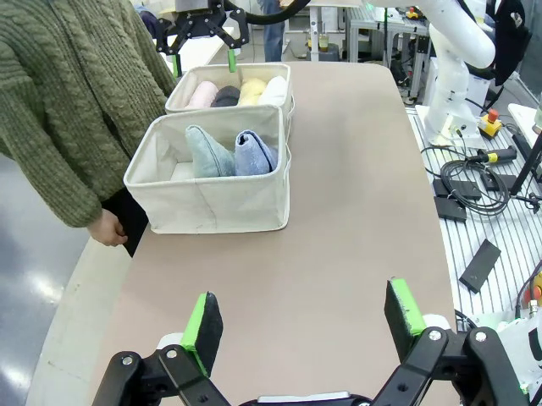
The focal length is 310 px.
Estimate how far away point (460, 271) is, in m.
0.627
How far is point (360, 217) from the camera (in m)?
0.580
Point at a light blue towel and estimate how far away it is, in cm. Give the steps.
Pixel: (257, 158)
Endpoints: (256, 134), (256, 174)
Size in the image = 174 - 134 = 40 px
Physical size ≈ 6.7 cm
Depth = focal length · physical size / size in the image = 310 · 6.7 / 40 = 51.9 cm
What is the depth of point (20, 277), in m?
1.606
